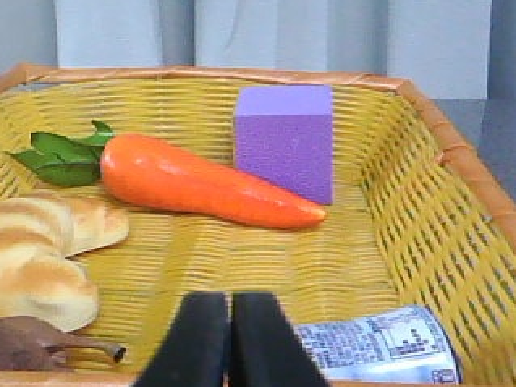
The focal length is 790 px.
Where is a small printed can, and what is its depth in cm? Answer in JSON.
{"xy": [397, 345], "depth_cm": 26.3}
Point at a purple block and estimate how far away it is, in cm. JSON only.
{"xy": [282, 122], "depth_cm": 47.0}
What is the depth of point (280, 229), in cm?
45.8
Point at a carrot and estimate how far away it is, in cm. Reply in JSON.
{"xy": [144, 170], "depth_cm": 47.2}
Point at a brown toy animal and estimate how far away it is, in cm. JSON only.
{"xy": [23, 344], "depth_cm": 29.5}
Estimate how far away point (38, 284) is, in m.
0.347
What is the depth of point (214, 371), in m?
0.089
